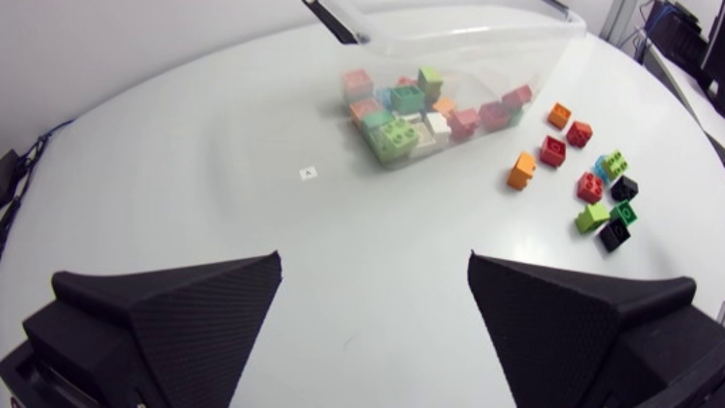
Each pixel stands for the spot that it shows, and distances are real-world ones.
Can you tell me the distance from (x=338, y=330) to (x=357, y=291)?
41mm

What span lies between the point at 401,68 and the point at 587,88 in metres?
0.497

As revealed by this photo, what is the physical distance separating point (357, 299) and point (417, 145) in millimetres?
173

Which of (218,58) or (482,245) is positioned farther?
(218,58)

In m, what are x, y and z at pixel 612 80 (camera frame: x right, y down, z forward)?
(0.580, -0.276, 0.490)

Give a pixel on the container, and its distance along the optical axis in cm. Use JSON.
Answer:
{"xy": [547, 37], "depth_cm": 22.3}

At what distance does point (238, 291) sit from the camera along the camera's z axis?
3.03 inches

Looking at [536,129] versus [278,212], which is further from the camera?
[536,129]

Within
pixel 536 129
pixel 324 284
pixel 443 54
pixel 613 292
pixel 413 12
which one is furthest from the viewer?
pixel 536 129

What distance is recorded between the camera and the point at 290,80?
0.443 meters

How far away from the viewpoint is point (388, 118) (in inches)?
10.86

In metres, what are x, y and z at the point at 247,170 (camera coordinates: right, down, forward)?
(-0.138, -0.038, 0.348)

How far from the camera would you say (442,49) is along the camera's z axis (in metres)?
0.195

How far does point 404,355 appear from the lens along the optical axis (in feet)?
0.792

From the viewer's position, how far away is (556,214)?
0.313 metres

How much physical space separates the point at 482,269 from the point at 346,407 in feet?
0.661

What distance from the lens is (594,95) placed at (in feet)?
1.470

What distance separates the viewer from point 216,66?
478 millimetres
